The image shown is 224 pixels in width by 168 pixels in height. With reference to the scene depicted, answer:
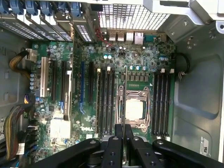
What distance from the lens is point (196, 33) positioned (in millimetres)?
204

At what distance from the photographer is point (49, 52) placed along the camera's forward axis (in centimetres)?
30.9

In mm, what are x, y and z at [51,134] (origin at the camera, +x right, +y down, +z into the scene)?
(-135, 111, 304)

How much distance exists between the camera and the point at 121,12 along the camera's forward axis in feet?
0.665

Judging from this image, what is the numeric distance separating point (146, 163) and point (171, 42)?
0.968ft

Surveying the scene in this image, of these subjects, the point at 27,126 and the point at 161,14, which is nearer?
the point at 161,14

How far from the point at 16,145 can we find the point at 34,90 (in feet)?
0.379

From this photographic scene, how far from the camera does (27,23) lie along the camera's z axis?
218 millimetres

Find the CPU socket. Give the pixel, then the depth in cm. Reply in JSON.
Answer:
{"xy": [135, 108], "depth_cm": 30.4}

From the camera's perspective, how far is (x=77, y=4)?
0.183m

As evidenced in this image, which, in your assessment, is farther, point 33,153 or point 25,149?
point 33,153

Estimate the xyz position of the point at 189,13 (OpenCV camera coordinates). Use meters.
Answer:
(0.098, -0.089, 0.175)

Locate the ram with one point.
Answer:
(125, 94)

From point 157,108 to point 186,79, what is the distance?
8.5cm

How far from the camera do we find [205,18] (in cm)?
17.0

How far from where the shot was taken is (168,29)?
243 mm

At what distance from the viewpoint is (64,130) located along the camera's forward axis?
0.995 ft

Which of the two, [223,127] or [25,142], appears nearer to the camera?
[223,127]

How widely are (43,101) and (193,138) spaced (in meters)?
0.304
